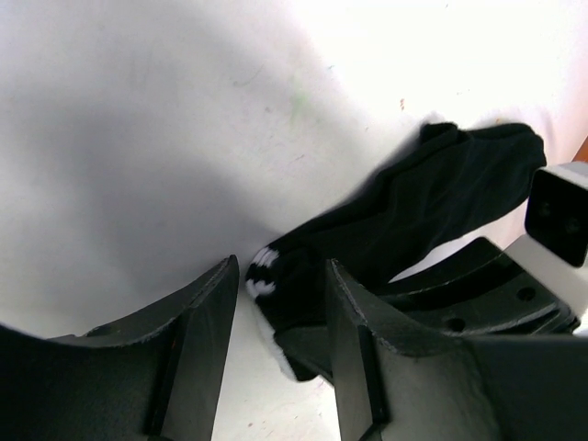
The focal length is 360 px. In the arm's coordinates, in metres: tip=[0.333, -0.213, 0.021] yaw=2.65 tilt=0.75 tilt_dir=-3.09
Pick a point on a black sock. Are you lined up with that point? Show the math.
Black sock: at (442, 197)
Spot straight below the gripper: (264, 254)
Offset right in the picture ≈ 0.121 m
Offset up in the picture ≈ -0.003 m
Picture right, in the arm's axes = (cos(yaw), sin(yaw)) = (cos(2.65), sin(2.65)) = (-0.882, 0.472)
Picture up, in the arm's axes = (-sin(yaw), cos(yaw)) = (-0.472, -0.882)
Move = offset right · picture right + offset up · picture up = 0.121 · (-0.882, 0.472) + (-0.003) · (-0.472, -0.882) = (-0.105, 0.060) m
Goal = tip + move = (0.333, -0.213) + (-0.105, 0.060) = (0.228, -0.153) m
Distance to move = √((-0.105)² + 0.060²) = 0.121 m
Lined up (within 0.02 m)? 0.121 ≥ 0.02, so no
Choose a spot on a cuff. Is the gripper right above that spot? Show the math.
Cuff: at (262, 276)
Spot straight below the gripper: (264, 254)
Offset right in the picture ≈ -0.004 m
Offset up in the picture ≈ -0.008 m
Picture right, in the arm's axes = (cos(yaw), sin(yaw)) = (cos(2.65), sin(2.65)) = (-0.882, 0.472)
Picture up, in the arm's axes = (-sin(yaw), cos(yaw)) = (-0.472, -0.882)
Move = offset right · picture right + offset up · picture up = -0.004 · (-0.882, 0.472) + (-0.008) · (-0.472, -0.882) = (0.007, 0.005) m
Goal = tip + move = (0.333, -0.213) + (0.007, 0.005) = (0.340, -0.208) m
Distance to move = √(0.007² + 0.005²) = 0.009 m
Lined up (within 0.02 m)? 0.009 < 0.02, so yes
